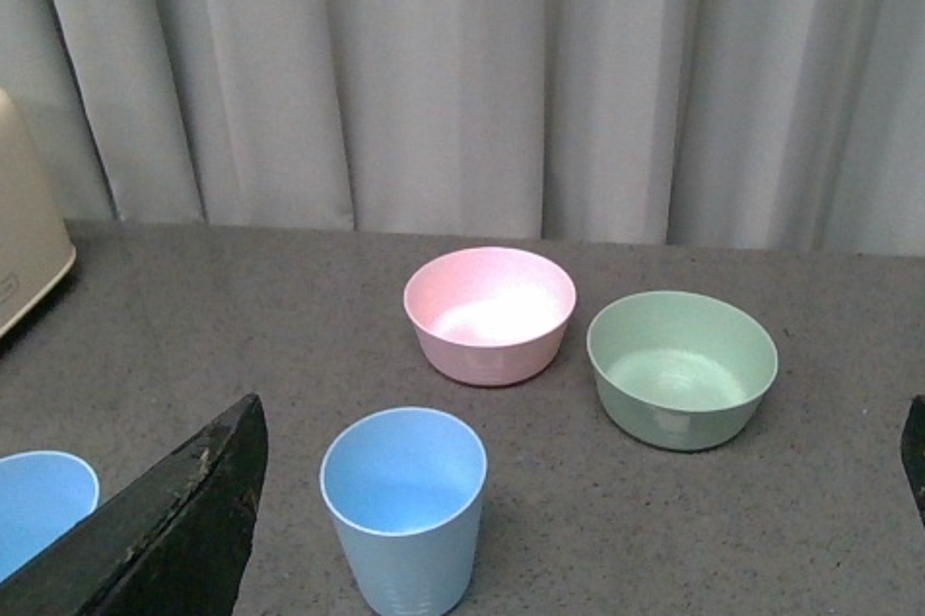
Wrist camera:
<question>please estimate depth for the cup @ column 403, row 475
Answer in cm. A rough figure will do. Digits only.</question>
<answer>41</answer>
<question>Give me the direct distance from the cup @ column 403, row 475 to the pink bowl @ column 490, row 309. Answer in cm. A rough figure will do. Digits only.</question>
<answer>21</answer>
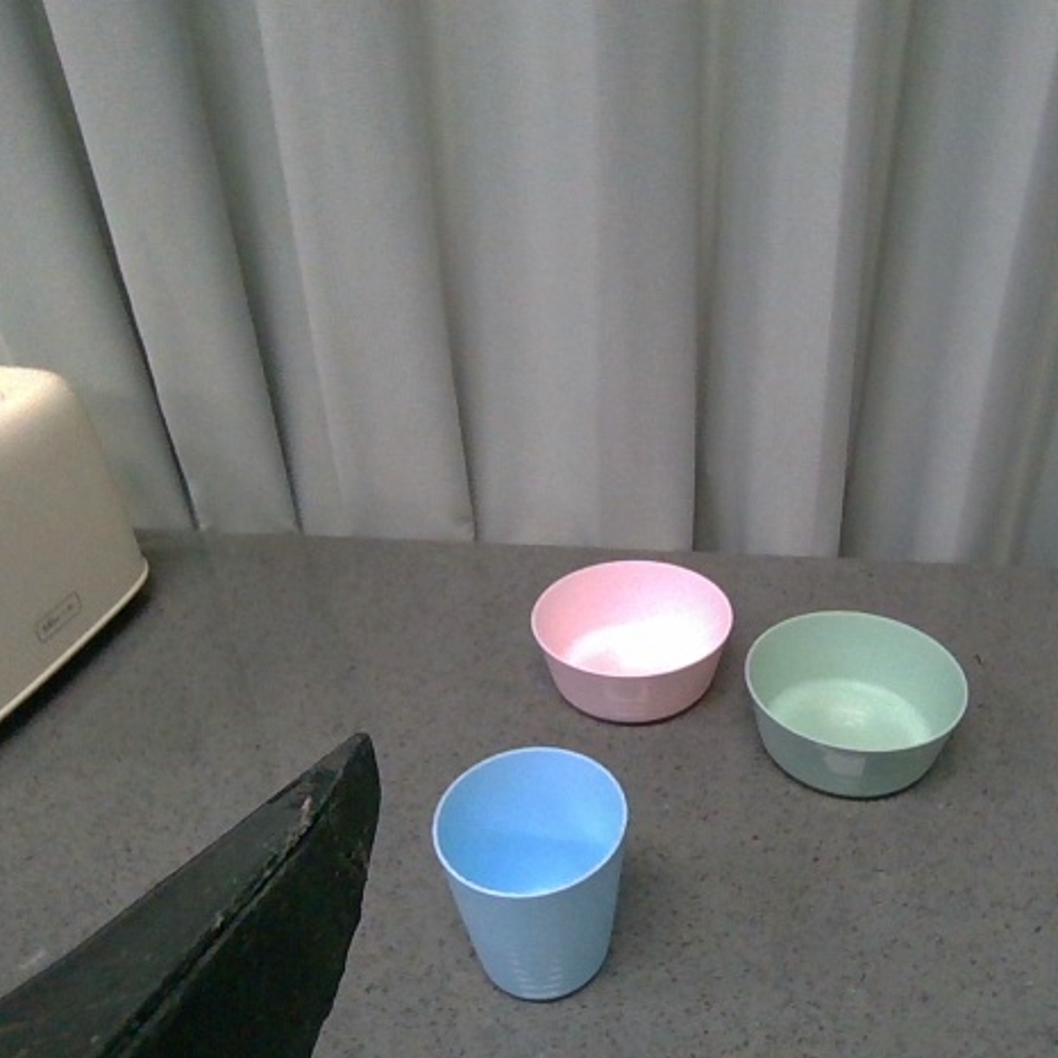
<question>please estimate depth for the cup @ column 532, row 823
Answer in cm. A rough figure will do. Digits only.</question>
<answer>41</answer>
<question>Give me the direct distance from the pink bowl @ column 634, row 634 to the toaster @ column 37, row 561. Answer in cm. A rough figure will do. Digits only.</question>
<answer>36</answer>
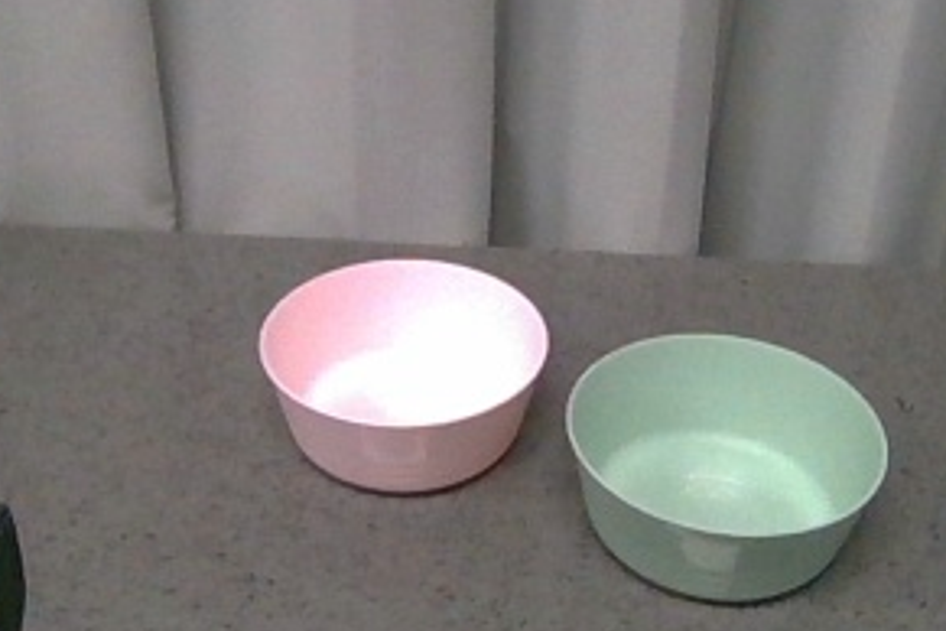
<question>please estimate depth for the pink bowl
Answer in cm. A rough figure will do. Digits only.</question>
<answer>60</answer>
